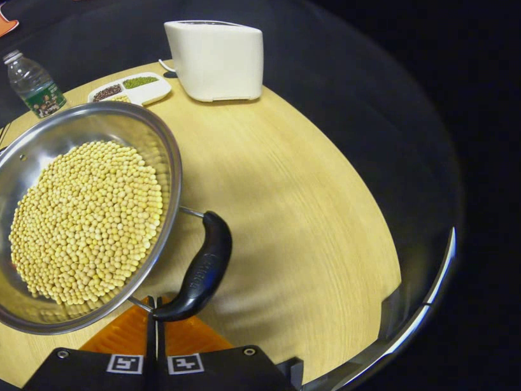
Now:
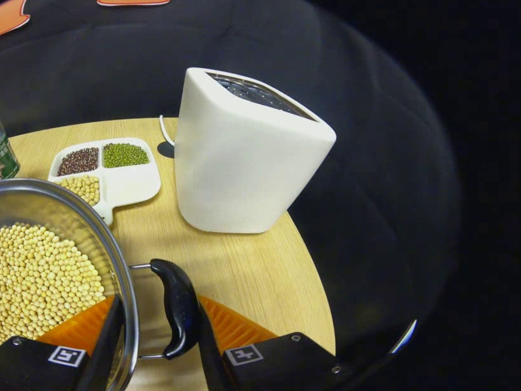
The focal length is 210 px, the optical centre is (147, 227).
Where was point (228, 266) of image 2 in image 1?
[241, 125]
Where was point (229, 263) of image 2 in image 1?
[240, 123]
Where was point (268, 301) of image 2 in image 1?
[274, 136]
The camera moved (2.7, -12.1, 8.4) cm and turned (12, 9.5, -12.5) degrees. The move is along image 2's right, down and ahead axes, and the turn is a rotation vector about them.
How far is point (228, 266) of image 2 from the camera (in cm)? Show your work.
Same point in image 1: (241, 125)
Lens distortion: too large to triangulate
Depth: about 17.7 cm
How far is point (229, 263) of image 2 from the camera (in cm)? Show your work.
Same point in image 1: (240, 123)
Lens distortion: too large to triangulate
Depth: about 17.8 cm
